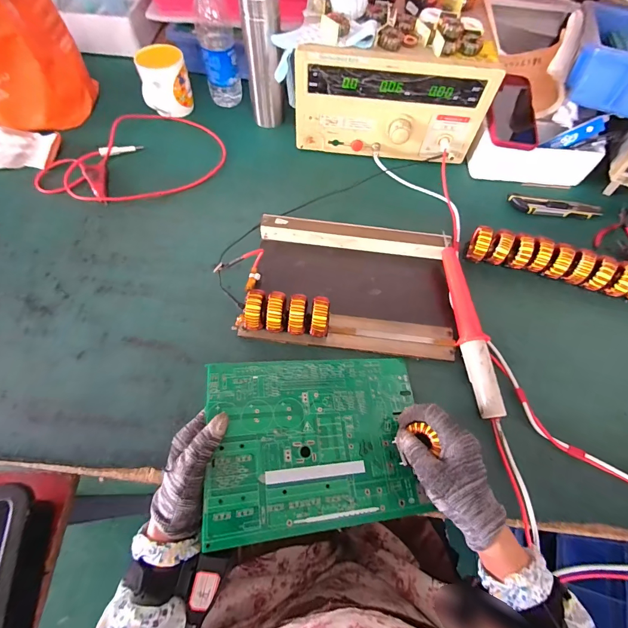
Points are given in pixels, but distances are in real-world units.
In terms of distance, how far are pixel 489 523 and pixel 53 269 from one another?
0.632m

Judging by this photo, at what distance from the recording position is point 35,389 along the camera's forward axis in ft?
1.388

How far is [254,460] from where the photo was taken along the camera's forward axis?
351 mm

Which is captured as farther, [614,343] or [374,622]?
[614,343]

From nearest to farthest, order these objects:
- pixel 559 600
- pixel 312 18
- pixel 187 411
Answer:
pixel 559 600 < pixel 187 411 < pixel 312 18

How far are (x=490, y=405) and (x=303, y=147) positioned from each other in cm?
54.0

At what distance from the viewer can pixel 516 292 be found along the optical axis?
20.70 inches

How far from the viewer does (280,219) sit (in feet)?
1.690

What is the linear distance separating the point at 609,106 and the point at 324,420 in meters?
0.641

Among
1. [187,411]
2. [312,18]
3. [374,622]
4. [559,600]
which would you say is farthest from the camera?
[312,18]

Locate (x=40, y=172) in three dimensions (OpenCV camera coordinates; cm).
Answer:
(-46.4, -24.0, 57.8)

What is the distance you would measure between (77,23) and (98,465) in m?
0.789

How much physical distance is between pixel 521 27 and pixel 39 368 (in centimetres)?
103.5

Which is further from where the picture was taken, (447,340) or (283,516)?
(447,340)

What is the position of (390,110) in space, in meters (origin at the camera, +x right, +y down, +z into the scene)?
(0.128, -0.339, 0.557)

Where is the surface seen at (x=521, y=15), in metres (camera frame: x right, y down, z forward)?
(0.417, -0.600, 0.668)

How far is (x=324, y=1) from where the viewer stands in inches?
21.02

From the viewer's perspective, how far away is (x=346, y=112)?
0.566m

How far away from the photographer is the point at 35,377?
1.410ft

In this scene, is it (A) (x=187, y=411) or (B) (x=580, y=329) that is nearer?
(A) (x=187, y=411)

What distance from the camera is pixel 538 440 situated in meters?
0.409

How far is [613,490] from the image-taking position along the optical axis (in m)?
0.391

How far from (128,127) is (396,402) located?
2.151ft
